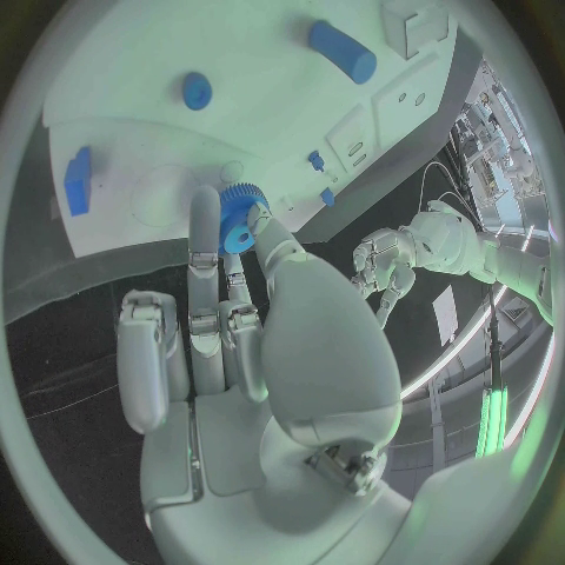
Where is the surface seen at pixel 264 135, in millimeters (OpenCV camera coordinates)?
(-10, -94, 108)

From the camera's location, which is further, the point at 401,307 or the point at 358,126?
the point at 401,307

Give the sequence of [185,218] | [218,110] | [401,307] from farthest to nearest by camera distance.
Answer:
[401,307]
[185,218]
[218,110]

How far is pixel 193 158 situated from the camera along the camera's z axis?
100mm

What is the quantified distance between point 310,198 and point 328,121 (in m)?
0.141

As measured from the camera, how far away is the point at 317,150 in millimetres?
163

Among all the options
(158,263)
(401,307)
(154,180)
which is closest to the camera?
(154,180)

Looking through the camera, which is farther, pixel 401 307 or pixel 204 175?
pixel 401 307

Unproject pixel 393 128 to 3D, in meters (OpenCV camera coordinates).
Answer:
(0.175, -0.183, 0.157)

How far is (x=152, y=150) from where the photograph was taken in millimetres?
73

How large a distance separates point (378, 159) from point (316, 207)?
15.8 centimetres

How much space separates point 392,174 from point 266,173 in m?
0.437

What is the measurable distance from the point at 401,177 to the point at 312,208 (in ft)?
1.437

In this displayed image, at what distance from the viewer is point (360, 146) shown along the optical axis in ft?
0.571

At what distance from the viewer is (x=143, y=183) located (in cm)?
8.6

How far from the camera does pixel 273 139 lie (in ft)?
0.381

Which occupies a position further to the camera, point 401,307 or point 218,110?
point 401,307

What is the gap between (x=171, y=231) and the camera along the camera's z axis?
15.0 centimetres

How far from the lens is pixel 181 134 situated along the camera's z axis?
0.257 feet

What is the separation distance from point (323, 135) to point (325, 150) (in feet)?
0.085

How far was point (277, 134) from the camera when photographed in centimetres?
11.3

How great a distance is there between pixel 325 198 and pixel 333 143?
11.5 centimetres

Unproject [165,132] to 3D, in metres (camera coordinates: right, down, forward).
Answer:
(-0.072, -0.077, 0.070)
